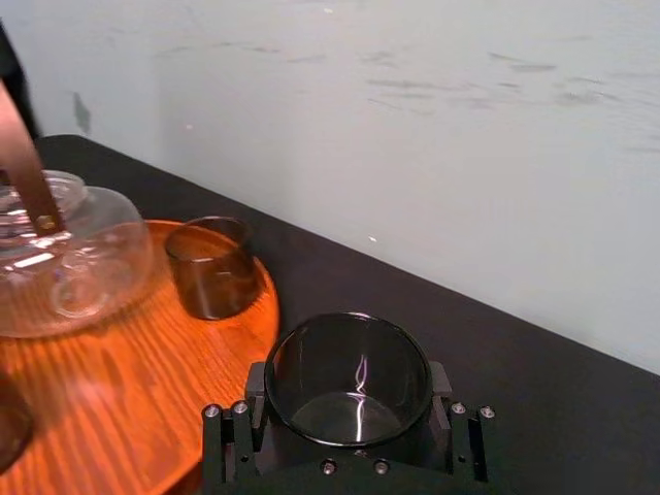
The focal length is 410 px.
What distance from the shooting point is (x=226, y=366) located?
28.9 centimetres

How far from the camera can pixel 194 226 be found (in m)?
0.341

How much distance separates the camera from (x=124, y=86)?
61.0cm

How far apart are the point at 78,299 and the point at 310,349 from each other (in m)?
0.202

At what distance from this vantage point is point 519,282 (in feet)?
1.085

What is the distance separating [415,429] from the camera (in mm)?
154

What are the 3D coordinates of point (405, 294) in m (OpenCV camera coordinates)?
(0.066, 0.036, 0.362)

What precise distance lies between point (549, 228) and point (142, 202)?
47.2 cm

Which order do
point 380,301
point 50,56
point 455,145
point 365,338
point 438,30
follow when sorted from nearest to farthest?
point 365,338 < point 438,30 < point 455,145 < point 380,301 < point 50,56

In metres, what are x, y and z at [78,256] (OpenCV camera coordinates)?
(-0.182, 0.002, 0.290)

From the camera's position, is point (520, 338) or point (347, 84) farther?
point (347, 84)

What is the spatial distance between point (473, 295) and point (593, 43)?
0.207m

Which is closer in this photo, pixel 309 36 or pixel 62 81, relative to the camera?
pixel 309 36

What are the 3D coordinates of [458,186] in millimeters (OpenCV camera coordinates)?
(103, -55, 330)

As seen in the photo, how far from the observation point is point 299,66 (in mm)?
382

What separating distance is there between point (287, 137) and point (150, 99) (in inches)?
10.83

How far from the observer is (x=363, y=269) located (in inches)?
15.55

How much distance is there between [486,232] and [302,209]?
8.27 inches

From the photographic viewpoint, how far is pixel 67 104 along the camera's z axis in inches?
30.71

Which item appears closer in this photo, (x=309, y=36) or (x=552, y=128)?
(x=552, y=128)

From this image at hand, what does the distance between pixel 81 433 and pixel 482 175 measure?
0.326m

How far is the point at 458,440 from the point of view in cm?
14.4

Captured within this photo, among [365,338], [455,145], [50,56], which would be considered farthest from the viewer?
[50,56]
